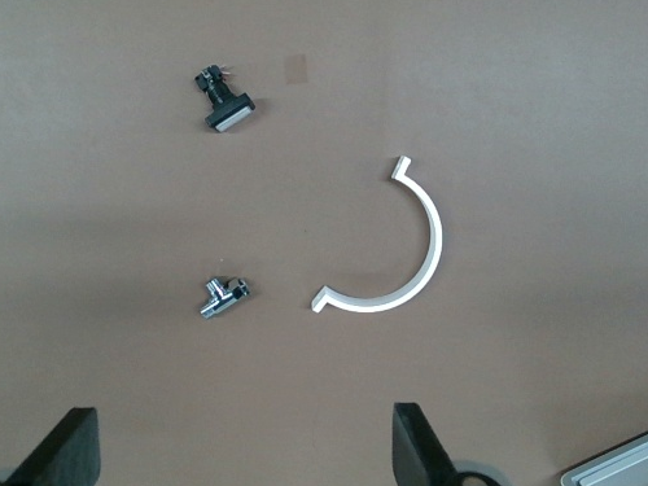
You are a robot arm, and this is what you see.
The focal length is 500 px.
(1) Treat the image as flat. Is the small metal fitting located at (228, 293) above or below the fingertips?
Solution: In the image, the small metal fitting located at (228, 293) is above the fingertips.
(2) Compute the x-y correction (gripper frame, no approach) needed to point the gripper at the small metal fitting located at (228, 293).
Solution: The sideways and vertical offset from the gripper's axis to the small metal fitting located at (228, 293) is 47 millimeters left and 46 millimeters down.
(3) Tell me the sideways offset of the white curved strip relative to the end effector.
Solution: It comes to 60 millimeters right.
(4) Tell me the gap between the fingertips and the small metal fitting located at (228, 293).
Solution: Around 395 millimeters to the small metal fitting located at (228, 293).
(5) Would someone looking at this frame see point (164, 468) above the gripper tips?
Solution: No.
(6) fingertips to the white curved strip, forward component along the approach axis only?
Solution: 388 millimeters.
